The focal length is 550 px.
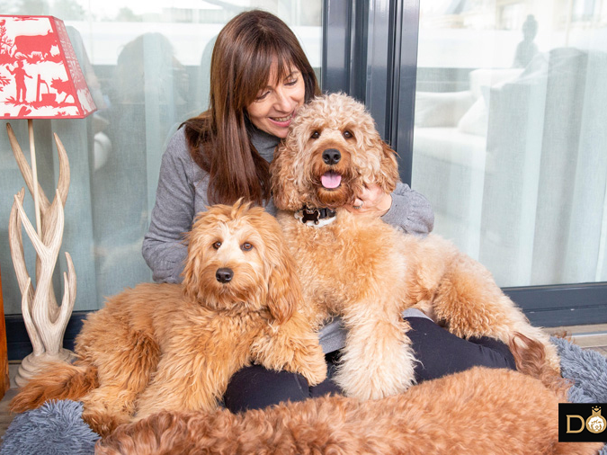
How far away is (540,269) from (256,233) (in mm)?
2073

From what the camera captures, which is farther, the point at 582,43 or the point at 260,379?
the point at 582,43

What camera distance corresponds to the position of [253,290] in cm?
130

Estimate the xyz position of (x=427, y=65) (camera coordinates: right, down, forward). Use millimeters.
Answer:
(569, -744, 2545)

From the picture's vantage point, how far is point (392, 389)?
1.45 metres

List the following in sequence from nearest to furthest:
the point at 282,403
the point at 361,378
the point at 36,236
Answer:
1. the point at 282,403
2. the point at 361,378
3. the point at 36,236

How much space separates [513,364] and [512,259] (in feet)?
4.46

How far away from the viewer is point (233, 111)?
1705mm

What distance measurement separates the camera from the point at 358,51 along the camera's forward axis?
2.40 metres

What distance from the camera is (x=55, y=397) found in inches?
61.3

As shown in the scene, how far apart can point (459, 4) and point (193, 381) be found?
2.05m

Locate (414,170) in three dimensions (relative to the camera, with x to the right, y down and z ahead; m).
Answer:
(0.54, -0.28, 2.69)

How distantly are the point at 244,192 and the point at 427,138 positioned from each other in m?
1.27

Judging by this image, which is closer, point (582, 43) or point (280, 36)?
point (280, 36)

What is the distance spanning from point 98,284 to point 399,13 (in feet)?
5.96

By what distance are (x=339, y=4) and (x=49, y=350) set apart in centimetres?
186

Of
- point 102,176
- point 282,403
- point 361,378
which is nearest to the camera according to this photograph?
point 282,403

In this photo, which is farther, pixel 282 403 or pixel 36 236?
pixel 36 236

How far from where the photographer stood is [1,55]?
70.7 inches

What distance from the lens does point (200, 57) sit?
7.92 ft

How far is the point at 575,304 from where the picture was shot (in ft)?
9.37

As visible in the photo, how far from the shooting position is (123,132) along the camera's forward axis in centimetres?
243

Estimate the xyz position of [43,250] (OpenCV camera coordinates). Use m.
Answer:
(-0.98, 0.09, 2.08)
